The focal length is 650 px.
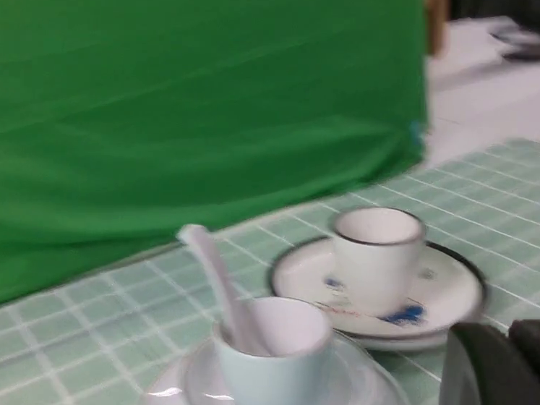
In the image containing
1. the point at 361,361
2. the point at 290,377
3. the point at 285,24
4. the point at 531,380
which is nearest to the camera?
the point at 531,380

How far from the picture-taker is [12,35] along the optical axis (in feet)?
1.826

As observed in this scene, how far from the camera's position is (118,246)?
2.217 feet

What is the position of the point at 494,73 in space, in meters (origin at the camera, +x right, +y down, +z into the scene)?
(0.465, -0.268, 1.385)

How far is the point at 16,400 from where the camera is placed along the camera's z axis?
48.2cm

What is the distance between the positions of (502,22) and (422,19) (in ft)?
3.891

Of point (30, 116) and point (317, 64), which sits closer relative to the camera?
point (30, 116)

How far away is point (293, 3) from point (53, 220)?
0.344 m

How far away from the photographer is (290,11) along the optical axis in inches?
28.23

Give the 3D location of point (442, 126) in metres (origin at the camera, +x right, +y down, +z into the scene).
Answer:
(0.278, -0.123, 1.066)

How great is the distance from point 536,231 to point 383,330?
0.878 feet

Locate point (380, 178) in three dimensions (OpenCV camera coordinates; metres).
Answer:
(0.146, -0.031, 0.869)

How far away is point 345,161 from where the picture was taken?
0.843 metres

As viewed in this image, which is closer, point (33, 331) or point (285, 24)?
point (33, 331)

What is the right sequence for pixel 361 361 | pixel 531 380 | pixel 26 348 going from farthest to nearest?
pixel 26 348
pixel 361 361
pixel 531 380

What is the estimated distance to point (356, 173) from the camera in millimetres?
847

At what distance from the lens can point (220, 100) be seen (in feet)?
2.297

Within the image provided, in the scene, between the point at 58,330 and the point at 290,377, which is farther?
the point at 58,330

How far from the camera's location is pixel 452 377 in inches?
4.38

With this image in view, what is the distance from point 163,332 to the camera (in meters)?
0.557

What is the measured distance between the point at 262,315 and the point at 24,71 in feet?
1.044

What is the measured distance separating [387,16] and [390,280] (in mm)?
400

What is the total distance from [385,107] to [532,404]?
78.7 cm
